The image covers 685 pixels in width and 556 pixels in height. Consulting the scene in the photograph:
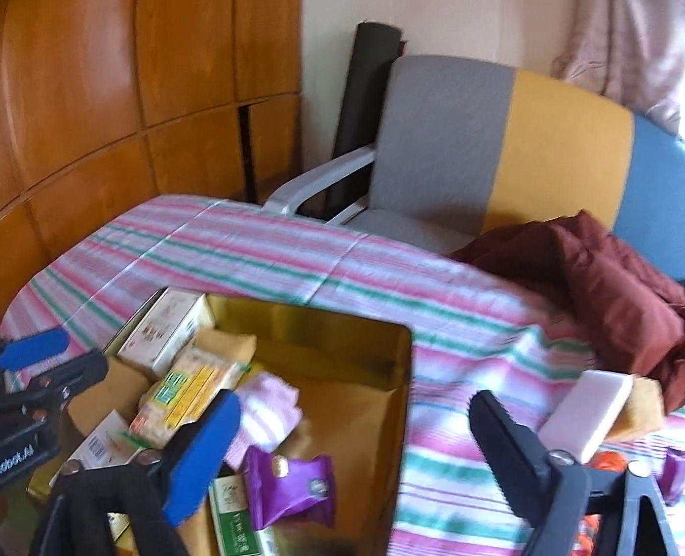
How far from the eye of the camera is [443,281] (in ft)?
1.191

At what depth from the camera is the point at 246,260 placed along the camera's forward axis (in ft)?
1.411

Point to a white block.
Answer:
(588, 411)

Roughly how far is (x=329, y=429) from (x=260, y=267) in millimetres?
251

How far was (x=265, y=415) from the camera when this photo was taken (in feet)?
0.664

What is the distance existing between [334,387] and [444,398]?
9.4 cm

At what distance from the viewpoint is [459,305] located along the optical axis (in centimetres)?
33.1

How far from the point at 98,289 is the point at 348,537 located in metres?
0.504

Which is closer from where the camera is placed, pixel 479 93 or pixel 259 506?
pixel 259 506

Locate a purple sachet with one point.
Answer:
(675, 472)

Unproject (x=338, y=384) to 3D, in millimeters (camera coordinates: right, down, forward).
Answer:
(-4, 91, 259)

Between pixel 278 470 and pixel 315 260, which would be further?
pixel 315 260

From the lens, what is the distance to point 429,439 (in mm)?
211

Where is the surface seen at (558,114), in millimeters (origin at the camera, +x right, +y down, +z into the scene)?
(593, -471, 629)

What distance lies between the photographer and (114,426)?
17.9cm

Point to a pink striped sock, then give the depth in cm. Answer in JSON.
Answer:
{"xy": [269, 411], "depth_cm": 20.5}

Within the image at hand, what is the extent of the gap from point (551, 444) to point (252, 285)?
36.2 cm

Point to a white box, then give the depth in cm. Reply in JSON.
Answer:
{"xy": [168, 330], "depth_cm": 25.2}

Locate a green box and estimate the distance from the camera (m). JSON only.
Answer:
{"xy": [239, 523], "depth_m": 0.144}

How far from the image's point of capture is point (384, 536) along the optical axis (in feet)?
0.444

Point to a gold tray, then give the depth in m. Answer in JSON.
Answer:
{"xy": [396, 356], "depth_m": 0.268}

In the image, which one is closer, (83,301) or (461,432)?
(461,432)

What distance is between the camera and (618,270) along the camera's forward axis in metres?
0.271
